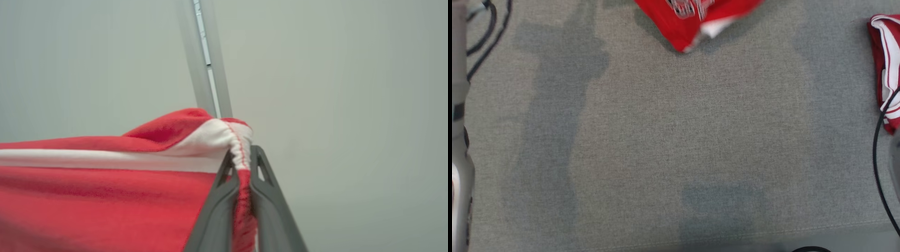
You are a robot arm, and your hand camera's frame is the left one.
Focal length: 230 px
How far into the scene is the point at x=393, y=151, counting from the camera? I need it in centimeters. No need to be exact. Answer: The point at x=393, y=151 is at a depth of 42 centimeters.
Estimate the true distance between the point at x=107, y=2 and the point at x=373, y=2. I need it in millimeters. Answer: The distance separating the point at x=107, y=2 and the point at x=373, y=2 is roughly 620 millimeters.
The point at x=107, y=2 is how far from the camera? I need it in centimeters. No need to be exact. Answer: The point at x=107, y=2 appears at a camera distance of 61 centimeters.
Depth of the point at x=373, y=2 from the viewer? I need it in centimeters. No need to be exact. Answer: The depth of the point at x=373, y=2 is 37 centimeters.
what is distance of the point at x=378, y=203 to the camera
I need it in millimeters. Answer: The point at x=378, y=203 sits 450 millimeters from the camera.
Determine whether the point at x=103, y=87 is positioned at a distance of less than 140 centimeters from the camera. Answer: yes
